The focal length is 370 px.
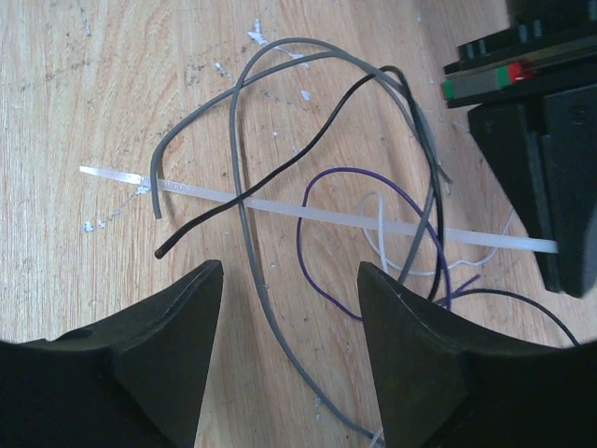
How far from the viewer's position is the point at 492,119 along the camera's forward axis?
0.448 feet

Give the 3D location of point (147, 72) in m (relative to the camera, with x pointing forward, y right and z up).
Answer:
(0.187, -0.079, 0.079)

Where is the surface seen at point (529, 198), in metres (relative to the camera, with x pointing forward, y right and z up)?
(0.138, 0.087, 0.011)

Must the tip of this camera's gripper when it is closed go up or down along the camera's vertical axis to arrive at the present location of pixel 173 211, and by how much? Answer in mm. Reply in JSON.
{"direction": "up", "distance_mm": 25}

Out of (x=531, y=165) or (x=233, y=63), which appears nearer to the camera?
(x=531, y=165)

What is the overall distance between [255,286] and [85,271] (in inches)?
2.99

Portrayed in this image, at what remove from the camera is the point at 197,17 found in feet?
0.668

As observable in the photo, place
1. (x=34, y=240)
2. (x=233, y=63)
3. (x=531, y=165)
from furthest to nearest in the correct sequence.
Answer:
(x=233, y=63) → (x=34, y=240) → (x=531, y=165)

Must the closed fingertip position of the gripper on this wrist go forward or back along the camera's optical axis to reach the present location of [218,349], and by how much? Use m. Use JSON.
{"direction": "forward", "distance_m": 0.022}

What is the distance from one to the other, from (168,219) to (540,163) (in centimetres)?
15.8

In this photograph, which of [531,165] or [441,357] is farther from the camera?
[531,165]

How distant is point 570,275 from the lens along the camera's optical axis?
0.139m

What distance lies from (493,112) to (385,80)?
123 millimetres

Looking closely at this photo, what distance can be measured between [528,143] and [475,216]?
124 millimetres

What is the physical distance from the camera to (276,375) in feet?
0.581

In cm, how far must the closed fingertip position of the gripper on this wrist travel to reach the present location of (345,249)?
6.5

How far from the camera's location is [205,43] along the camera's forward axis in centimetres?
20.2

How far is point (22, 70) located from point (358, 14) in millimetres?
200

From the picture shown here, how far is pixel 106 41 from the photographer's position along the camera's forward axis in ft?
0.599

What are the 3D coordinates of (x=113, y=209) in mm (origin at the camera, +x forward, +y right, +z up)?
(167, -86, 8)

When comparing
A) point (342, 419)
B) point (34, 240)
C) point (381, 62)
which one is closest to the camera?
point (34, 240)

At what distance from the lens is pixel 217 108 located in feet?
0.645

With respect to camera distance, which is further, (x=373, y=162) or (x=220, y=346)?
(x=373, y=162)

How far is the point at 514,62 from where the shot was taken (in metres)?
0.125

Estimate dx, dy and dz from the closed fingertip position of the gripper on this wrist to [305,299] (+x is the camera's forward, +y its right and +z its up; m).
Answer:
(0.042, 0.008, -0.020)

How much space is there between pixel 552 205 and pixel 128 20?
21.5 centimetres

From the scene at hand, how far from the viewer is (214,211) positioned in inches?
7.17
